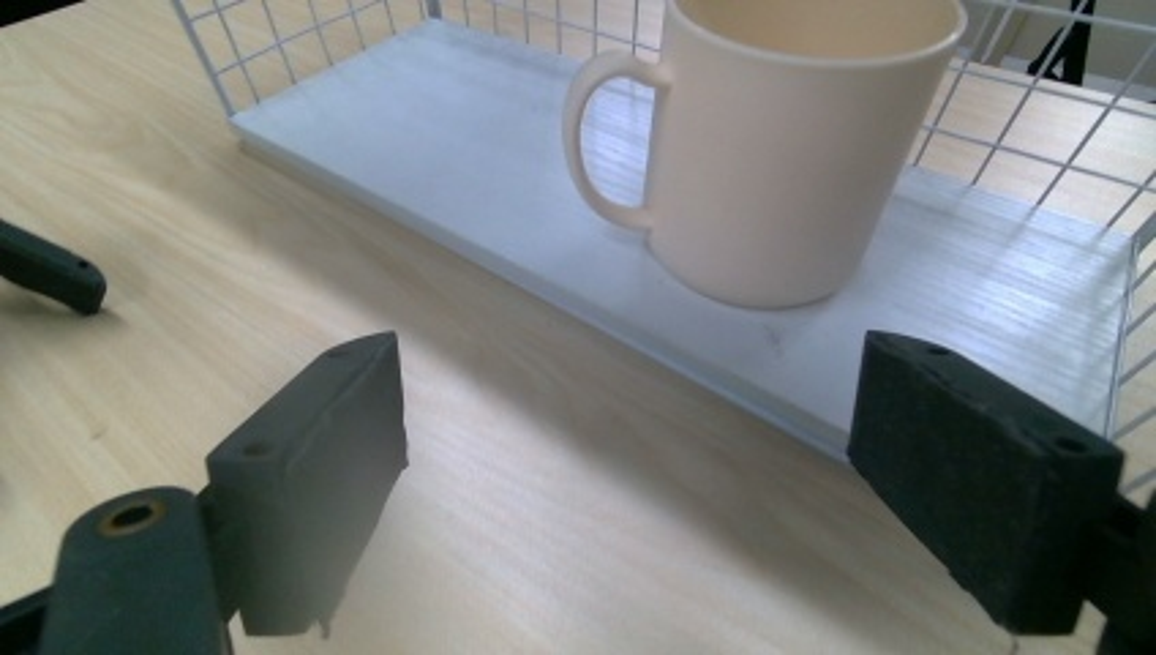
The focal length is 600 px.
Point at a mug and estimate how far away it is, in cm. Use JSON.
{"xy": [797, 135], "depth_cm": 15.8}
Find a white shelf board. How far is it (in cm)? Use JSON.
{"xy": [451, 124], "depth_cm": 30.0}
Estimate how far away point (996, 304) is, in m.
0.213
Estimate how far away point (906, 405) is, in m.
0.087
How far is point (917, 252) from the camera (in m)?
0.231
